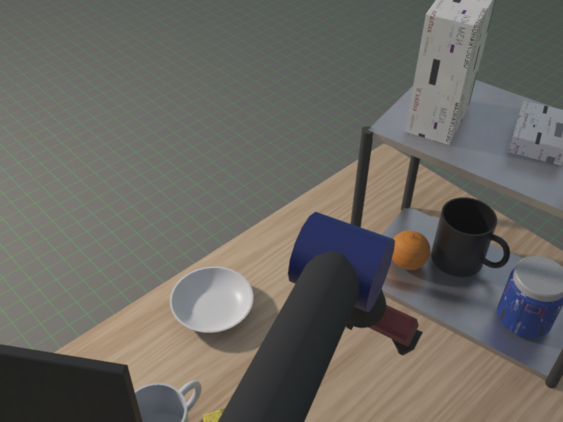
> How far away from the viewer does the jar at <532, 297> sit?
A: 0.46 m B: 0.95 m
B
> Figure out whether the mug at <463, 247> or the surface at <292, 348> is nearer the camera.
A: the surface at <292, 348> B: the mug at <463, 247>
A
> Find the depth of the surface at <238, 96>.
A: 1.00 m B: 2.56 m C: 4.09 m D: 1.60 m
B
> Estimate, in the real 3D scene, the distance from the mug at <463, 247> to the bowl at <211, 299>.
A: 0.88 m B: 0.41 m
B
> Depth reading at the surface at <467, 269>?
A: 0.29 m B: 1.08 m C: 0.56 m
B
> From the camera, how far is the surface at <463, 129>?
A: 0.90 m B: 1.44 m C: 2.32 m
A
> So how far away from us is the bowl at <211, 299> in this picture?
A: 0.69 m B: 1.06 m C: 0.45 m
B
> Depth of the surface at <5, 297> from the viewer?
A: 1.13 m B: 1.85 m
B
